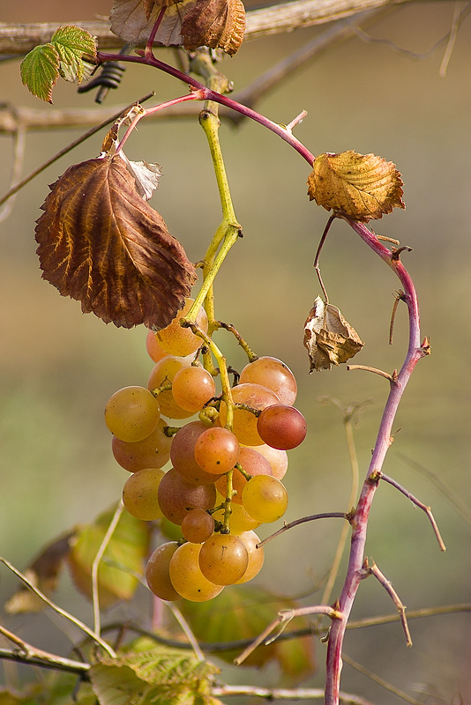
What distance is the ripe grape @ <189, 454> from the camera at (inches)? A rough figure will do.
11
What distance is the reddish purple grape @ <281, 426> from the camera at (inches)? A rough figure will do.
11
What distance is the grape cluster @ <205, 460> from the camera at (inches)? A rough figure will do.
11
